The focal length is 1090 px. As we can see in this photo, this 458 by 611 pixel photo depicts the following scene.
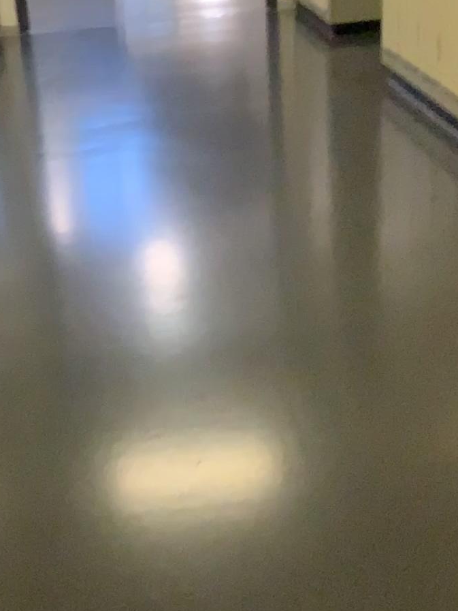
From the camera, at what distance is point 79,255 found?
399 centimetres

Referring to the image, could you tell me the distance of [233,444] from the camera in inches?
108

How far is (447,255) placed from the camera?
3.79 metres

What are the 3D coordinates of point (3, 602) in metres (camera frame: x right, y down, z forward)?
(-0.46, 0.61, 2.23)

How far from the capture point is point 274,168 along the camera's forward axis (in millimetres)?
4783

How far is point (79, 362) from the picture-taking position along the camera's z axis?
10.5 ft

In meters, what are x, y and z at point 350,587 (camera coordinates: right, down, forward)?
(0.24, 0.57, 2.23)

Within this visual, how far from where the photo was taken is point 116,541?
241 centimetres

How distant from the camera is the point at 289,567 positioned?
2.30 m

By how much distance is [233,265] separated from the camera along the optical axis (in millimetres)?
3829

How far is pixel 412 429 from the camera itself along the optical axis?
2772 mm
